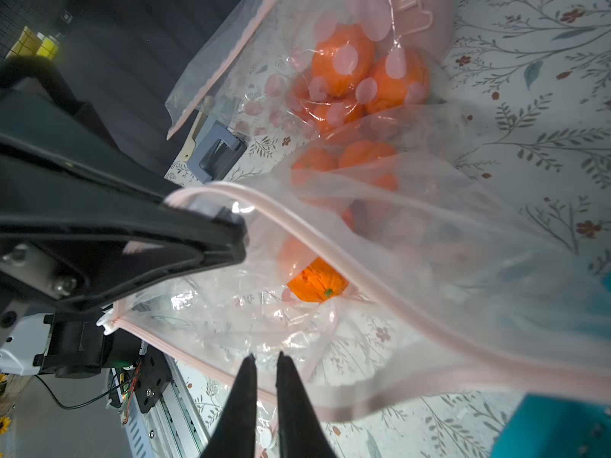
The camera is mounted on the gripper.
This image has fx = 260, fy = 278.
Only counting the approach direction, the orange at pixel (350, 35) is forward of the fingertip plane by 0.264 metres.
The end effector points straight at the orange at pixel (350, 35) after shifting 0.083 metres to the right and 0.134 metres up.
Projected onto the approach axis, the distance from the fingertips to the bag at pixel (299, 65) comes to 0.300 metres.
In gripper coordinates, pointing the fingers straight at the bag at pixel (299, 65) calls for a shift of 0.034 metres to the right and 0.110 metres up.
